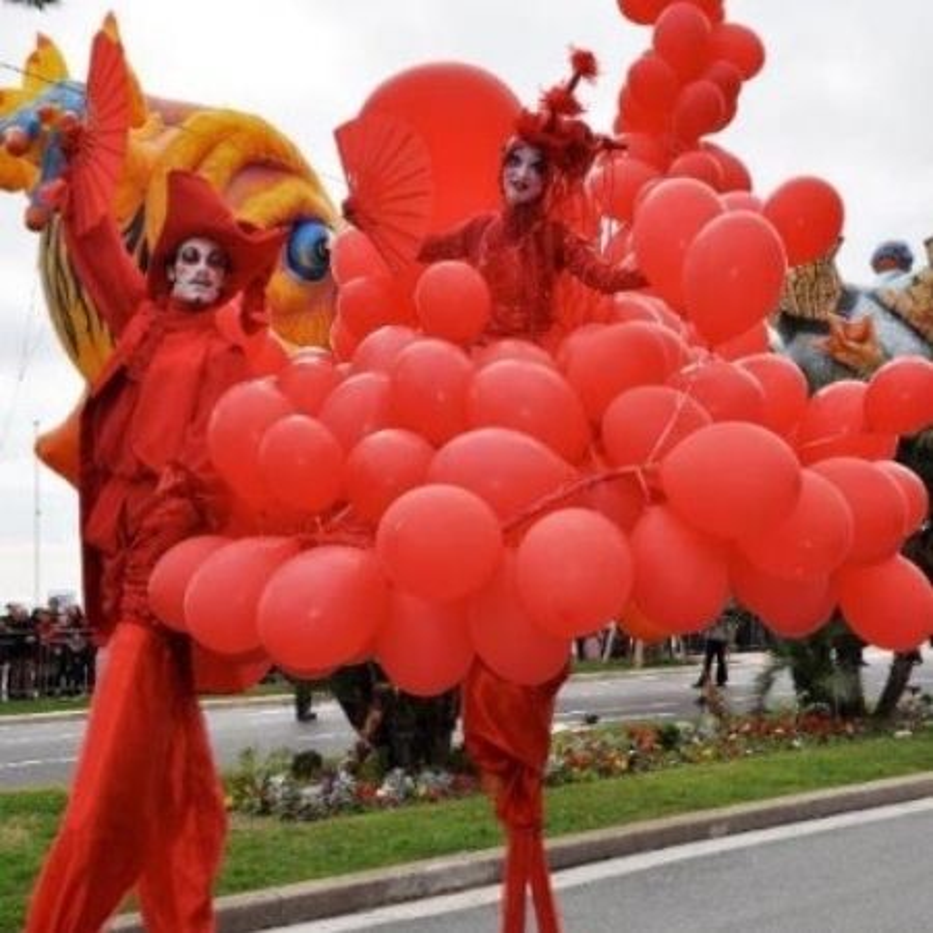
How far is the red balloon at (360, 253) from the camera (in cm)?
417.6
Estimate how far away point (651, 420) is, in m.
3.123
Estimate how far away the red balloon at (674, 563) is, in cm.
299.2
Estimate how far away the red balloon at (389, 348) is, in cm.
362.3
